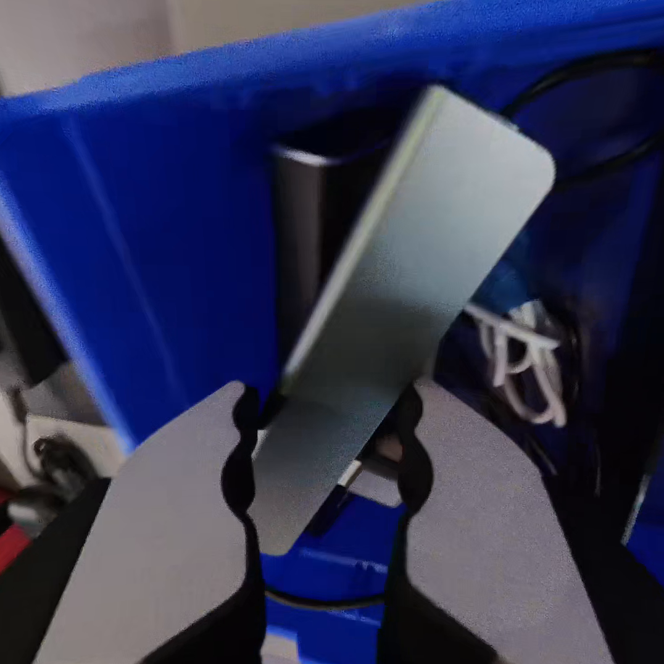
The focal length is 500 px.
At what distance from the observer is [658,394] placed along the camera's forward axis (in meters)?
0.121

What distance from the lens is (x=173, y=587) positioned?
65 millimetres

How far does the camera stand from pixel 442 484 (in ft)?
0.284

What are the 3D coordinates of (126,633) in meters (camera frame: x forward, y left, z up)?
(0.059, 0.027, -0.040)

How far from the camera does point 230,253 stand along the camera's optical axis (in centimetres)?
18.5

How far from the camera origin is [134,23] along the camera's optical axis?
19.5 cm

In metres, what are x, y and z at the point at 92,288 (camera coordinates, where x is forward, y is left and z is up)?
(0.137, 0.064, 0.009)

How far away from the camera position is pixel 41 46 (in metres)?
0.211

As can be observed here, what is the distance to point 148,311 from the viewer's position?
0.154 m

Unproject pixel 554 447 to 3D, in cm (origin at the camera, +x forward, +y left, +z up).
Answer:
(20.4, -9.3, -5.1)

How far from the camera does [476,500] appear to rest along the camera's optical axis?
0.271 feet

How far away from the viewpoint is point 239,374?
19.6cm
